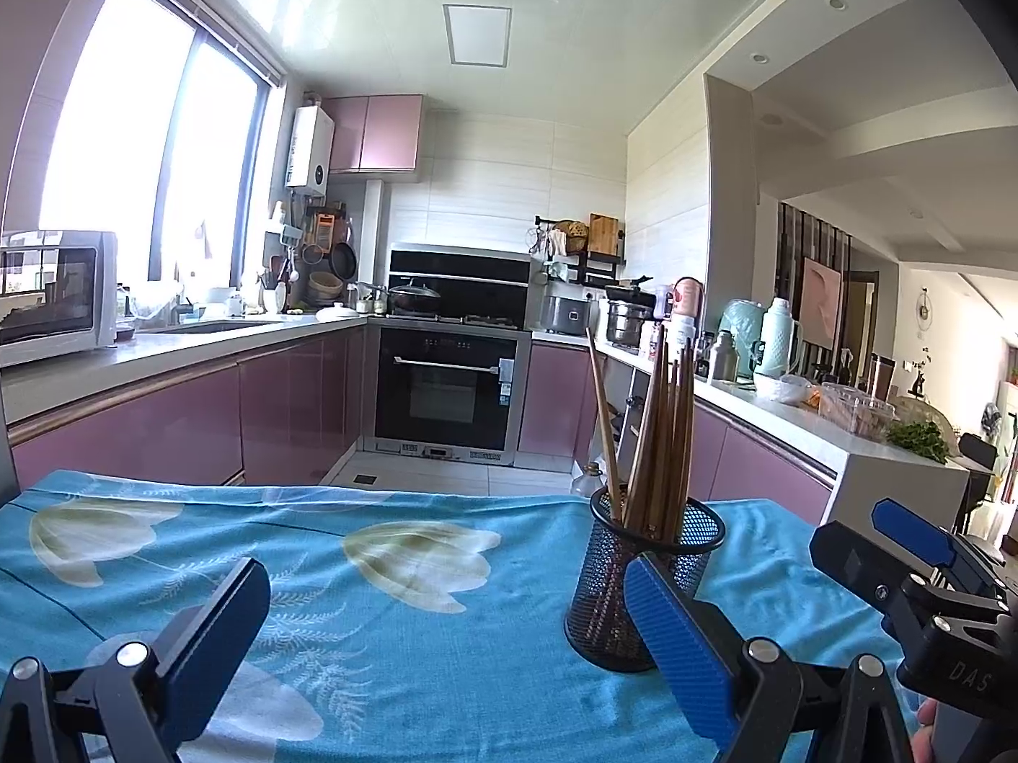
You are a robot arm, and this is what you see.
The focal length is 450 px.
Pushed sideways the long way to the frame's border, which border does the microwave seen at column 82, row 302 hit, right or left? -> right
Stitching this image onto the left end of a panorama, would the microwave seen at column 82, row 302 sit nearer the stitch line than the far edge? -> no
